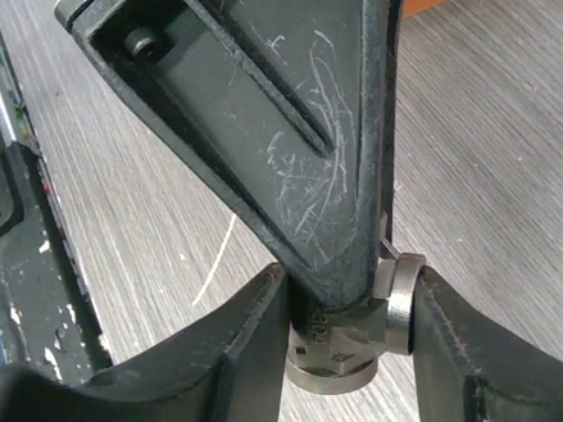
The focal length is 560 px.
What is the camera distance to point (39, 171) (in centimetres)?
44.3

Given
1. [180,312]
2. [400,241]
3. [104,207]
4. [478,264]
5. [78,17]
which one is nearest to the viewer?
[78,17]

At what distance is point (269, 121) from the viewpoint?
12.2cm

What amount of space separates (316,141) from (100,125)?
324 millimetres

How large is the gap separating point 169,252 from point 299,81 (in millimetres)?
242

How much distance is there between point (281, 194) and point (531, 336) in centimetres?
16.2

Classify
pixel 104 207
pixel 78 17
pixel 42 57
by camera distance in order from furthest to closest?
pixel 42 57, pixel 104 207, pixel 78 17

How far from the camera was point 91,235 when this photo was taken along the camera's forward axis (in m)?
0.38

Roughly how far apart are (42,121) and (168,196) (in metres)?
0.15

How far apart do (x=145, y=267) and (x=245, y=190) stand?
23.9cm

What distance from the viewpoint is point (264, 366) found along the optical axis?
0.11 m

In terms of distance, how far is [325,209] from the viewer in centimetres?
12.2

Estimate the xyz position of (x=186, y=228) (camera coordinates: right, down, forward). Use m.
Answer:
(-0.055, 0.011, 0.343)

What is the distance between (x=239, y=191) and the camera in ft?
0.41

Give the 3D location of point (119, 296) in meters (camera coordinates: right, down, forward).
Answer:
(-0.097, 0.052, 0.353)

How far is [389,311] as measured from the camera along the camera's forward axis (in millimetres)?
129

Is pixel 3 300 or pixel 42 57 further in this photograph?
pixel 42 57

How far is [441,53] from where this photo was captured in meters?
0.29

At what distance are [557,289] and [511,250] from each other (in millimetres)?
27

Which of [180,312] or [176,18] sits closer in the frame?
[176,18]

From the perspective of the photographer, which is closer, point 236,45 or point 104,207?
point 236,45

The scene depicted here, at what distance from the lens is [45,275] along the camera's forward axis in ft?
1.27

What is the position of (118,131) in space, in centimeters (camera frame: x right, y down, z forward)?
(-11.0, -5.5, 40.0)
